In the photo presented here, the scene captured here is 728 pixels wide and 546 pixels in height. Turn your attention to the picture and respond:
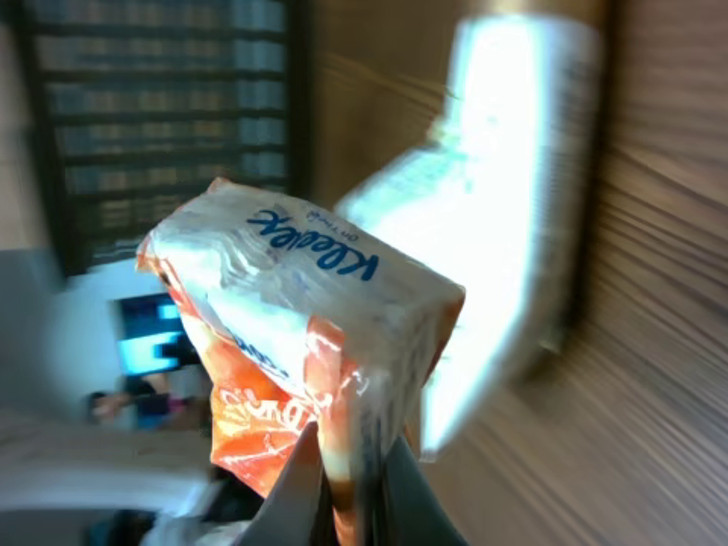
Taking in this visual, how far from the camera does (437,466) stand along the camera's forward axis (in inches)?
14.47

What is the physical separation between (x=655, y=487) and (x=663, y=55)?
161 millimetres

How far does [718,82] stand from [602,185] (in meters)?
0.05

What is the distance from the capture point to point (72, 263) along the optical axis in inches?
18.30

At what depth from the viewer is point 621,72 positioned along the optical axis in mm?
186

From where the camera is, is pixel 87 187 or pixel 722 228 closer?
pixel 722 228

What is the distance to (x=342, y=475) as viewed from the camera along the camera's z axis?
7.4 cm

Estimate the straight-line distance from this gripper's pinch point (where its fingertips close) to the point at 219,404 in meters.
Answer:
0.04

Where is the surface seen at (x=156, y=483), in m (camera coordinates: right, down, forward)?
(-0.171, 0.173, 0.399)

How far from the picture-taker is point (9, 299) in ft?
9.52

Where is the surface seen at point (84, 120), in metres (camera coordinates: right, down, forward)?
(-0.246, -0.134, 0.422)

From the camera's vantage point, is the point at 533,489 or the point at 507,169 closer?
the point at 507,169

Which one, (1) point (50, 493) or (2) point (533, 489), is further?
(1) point (50, 493)

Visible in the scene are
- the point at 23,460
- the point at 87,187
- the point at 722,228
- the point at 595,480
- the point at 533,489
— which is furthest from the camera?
the point at 87,187

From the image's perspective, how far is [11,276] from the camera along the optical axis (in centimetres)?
286.8

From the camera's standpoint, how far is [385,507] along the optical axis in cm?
6.6

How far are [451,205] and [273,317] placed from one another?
0.564ft

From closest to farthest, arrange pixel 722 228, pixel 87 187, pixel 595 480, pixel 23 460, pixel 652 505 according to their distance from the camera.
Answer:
pixel 722 228, pixel 652 505, pixel 595 480, pixel 23 460, pixel 87 187

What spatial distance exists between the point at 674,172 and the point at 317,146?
411 millimetres

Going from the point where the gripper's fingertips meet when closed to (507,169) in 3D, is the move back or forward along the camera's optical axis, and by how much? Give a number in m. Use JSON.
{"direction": "forward", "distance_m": 0.085}

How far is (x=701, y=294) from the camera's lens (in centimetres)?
16.8

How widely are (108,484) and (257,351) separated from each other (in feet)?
1.26

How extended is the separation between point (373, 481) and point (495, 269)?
0.424 ft

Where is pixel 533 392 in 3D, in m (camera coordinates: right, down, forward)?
(0.087, 0.061, 0.255)

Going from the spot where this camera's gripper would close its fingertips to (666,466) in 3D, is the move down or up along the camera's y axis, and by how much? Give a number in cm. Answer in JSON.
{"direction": "down", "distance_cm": 3.9}

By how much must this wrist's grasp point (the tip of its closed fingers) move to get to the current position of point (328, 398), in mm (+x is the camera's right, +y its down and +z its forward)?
(-3, -16, -23)

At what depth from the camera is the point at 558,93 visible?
0.17 meters
